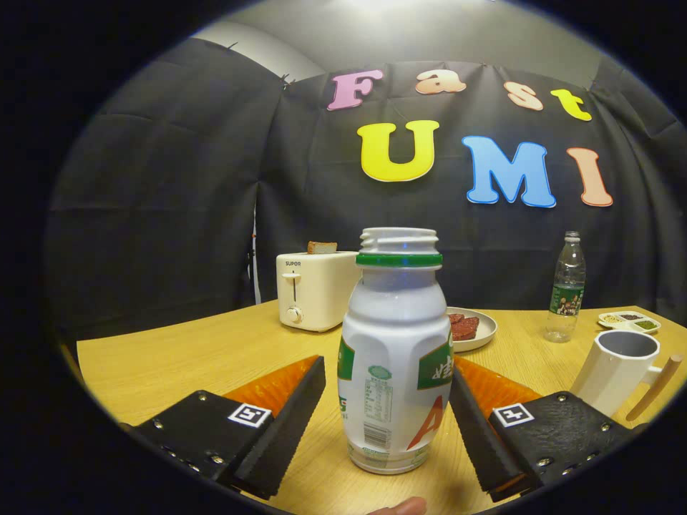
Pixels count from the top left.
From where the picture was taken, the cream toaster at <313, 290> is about 41 centimetres away.
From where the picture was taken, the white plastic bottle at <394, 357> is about 9 centimetres away.
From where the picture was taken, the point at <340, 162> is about 86 centimetres away.
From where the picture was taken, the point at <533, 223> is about 60 centimetres away.
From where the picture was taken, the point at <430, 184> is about 74 centimetres away.
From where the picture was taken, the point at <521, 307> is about 62 centimetres away.
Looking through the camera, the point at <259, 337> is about 39 centimetres away.
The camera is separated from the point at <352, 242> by 84 centimetres.
